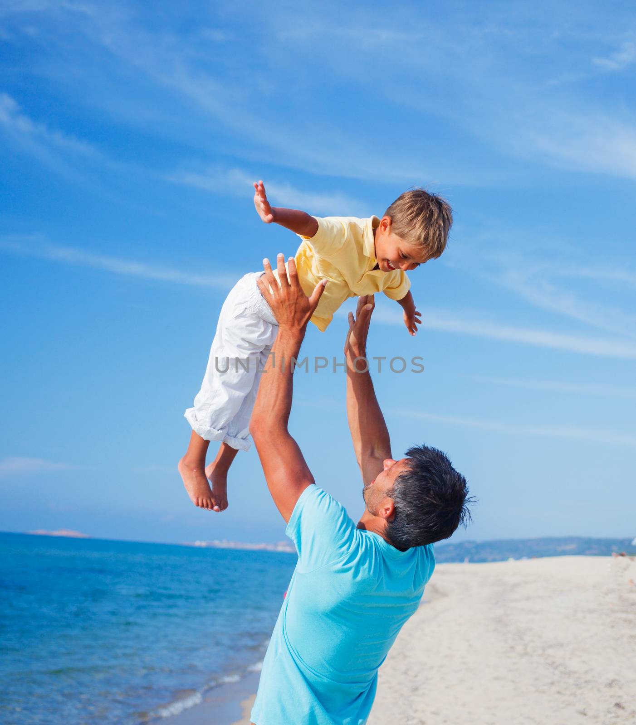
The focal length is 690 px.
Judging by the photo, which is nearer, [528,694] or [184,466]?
[184,466]

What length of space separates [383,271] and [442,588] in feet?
75.0

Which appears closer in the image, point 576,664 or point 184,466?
point 184,466

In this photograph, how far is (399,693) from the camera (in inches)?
359

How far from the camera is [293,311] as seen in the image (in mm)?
2834

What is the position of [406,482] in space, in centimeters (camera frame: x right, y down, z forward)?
(34, 47, 267)

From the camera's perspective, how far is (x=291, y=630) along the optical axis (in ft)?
8.82

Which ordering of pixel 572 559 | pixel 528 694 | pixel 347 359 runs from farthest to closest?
pixel 572 559, pixel 528 694, pixel 347 359

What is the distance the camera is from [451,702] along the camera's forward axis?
866 cm

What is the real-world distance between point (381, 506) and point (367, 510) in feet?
0.68

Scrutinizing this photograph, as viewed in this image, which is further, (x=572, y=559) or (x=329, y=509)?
(x=572, y=559)

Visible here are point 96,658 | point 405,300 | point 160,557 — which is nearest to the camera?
point 405,300

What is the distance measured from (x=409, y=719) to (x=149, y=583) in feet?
99.8

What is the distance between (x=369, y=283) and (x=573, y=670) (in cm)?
833

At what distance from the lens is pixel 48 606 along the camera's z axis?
23.8 meters

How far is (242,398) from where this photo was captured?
3908 millimetres

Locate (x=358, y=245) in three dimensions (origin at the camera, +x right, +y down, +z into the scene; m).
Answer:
(0.22, -0.63, 3.67)

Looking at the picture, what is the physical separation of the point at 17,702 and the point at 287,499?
9.85 meters

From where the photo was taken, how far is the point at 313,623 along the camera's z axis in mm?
2641

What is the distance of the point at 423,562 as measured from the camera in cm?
289

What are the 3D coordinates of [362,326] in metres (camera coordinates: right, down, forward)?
(0.25, -0.20, 3.80)

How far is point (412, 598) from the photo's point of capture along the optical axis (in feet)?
9.23

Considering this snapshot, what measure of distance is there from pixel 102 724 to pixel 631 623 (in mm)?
9831
